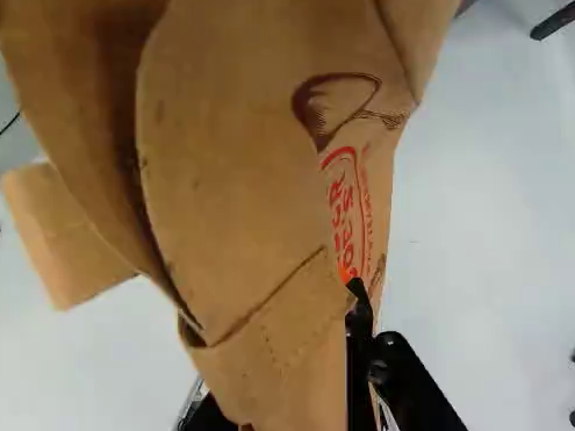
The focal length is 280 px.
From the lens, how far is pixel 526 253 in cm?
92.2

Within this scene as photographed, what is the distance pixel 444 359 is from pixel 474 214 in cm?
60.9

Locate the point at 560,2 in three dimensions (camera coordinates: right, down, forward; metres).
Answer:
(0.859, -0.680, 0.751)

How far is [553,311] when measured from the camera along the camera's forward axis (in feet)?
3.151

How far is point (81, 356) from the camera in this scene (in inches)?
43.85

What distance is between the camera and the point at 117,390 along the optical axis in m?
1.139

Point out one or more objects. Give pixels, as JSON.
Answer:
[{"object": "brown paper bag", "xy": [235, 153]}]

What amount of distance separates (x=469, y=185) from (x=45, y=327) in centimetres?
158.8

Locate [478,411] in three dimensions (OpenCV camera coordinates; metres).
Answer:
(0.831, 0.866, 1.077)

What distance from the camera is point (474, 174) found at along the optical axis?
2.892 feet

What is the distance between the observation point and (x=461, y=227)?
921mm

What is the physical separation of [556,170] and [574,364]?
2.870 feet

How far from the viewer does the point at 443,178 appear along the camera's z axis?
89.2cm

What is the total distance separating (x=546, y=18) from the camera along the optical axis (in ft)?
2.508

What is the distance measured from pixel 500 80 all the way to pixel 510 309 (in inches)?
33.57

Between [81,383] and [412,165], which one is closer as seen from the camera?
[412,165]

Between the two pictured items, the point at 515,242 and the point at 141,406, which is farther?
the point at 141,406
